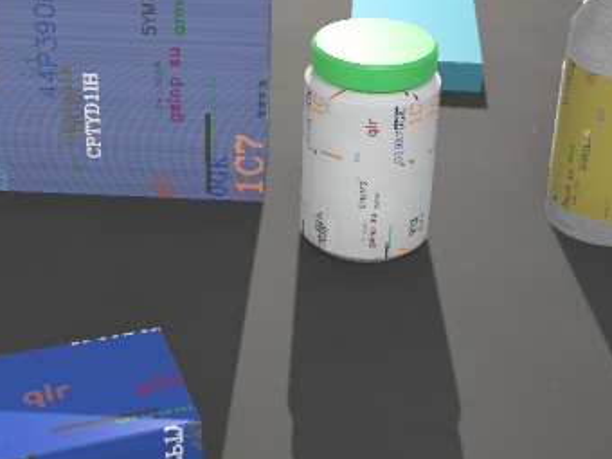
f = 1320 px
Query: How far apart are pixel (535, 40) and the jar at (369, 139) in real space, point to point?
Result: ~34.0 cm
Query: what is distance between pixel (281, 116) and the box at (69, 35)
Result: ~18.2 cm
Query: i need the depth for the box at (69, 35)
Result: ~67.9 cm
Query: whats closer to the camera pixel (393, 229) or pixel (539, 126)
Result: pixel (393, 229)
